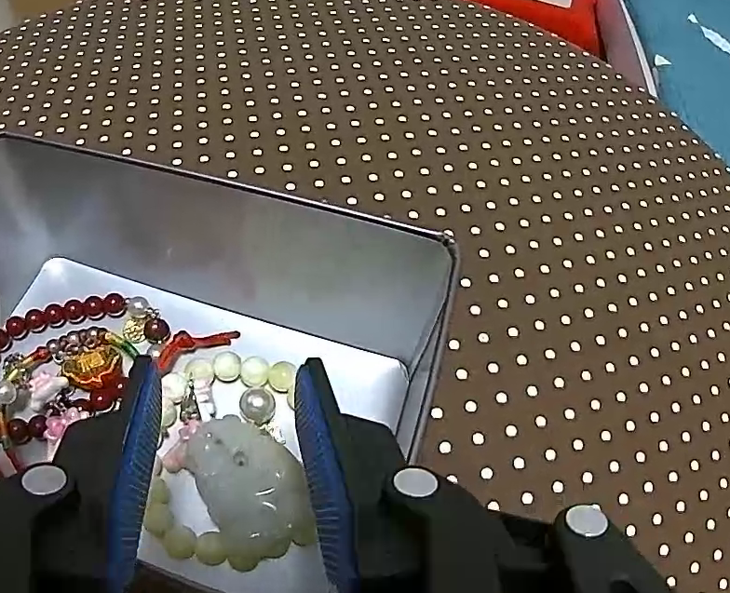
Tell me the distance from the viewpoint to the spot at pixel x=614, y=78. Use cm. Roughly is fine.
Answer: 31 centimeters.
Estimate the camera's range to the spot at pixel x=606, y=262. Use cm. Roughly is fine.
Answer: 23 centimeters.
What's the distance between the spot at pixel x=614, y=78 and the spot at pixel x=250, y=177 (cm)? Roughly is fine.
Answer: 23 centimeters.
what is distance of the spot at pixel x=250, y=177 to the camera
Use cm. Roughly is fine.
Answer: 24 centimeters.
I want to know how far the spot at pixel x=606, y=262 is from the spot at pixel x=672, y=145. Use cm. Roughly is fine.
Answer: 11 centimeters.
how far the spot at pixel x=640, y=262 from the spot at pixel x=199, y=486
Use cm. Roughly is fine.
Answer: 20 centimeters.
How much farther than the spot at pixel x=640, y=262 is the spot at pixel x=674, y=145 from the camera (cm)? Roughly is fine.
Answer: 5 centimeters.
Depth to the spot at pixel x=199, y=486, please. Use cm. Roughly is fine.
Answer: 16 centimeters.
